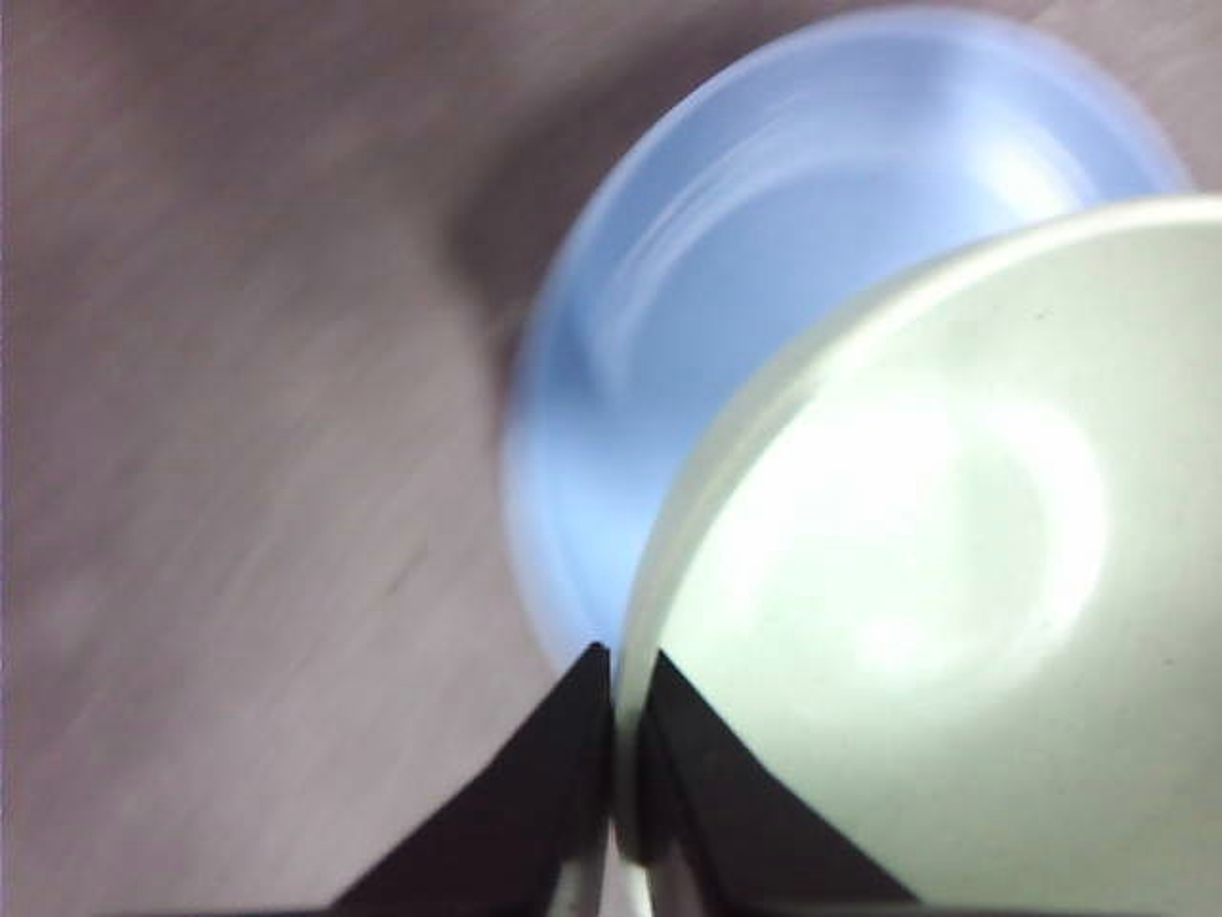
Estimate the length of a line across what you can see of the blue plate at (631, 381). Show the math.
True size: about 20.2 cm
Edge pixels: (504, 490), (1061, 44)
Apparent size = sqrt((1061 - 504)^2 + (490 - 44)^2) = 714 px
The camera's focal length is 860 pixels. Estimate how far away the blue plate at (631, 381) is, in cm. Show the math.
Distance from the camera = focal length * true size / apparent size = 860 * 20.2 / 714 = 24.3 cm
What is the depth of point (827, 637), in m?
0.154
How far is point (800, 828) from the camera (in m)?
0.076
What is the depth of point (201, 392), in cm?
21.3
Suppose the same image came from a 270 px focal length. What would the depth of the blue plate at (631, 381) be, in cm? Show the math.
Distance from the camera = focal length * true size / apparent size = 270 * 20.2 / 714 = 7.6 cm
